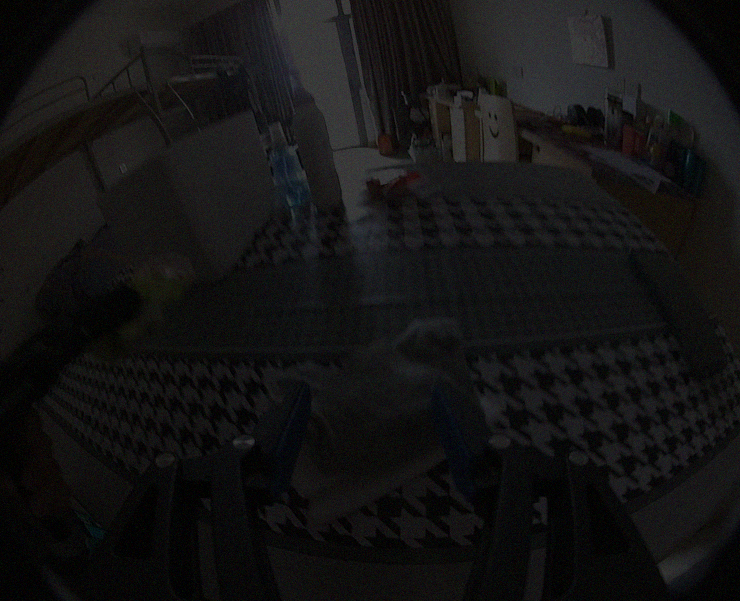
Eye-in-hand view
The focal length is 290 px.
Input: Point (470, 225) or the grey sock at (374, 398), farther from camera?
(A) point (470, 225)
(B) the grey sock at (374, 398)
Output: A
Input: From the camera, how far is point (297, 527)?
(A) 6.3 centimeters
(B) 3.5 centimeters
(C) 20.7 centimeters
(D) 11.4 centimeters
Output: D
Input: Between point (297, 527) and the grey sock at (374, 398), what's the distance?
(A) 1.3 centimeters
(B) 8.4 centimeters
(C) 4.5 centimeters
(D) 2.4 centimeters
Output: B
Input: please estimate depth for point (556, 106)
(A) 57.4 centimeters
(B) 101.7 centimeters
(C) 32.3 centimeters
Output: B
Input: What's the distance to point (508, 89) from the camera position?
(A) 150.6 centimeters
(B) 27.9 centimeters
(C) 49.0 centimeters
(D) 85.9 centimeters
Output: A
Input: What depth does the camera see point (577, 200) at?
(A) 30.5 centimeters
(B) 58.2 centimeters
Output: A
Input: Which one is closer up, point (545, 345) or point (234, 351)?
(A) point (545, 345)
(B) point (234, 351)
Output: A
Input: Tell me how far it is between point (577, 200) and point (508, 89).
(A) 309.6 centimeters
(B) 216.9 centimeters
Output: B
